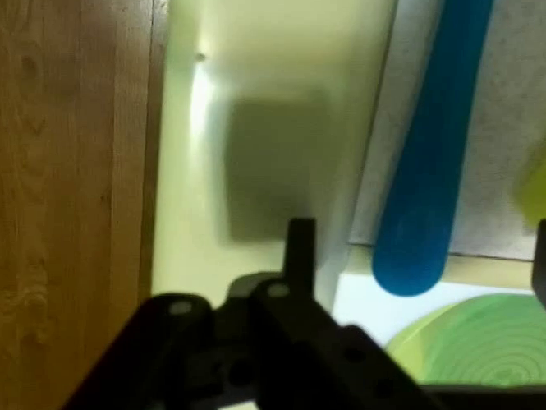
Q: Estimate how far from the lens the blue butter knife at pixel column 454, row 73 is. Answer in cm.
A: 15.7 centimeters
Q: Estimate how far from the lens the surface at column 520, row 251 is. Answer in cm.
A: 18.7 centimeters
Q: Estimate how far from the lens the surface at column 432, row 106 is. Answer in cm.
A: 16.1 centimeters
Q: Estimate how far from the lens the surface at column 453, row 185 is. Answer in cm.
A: 16.8 centimeters
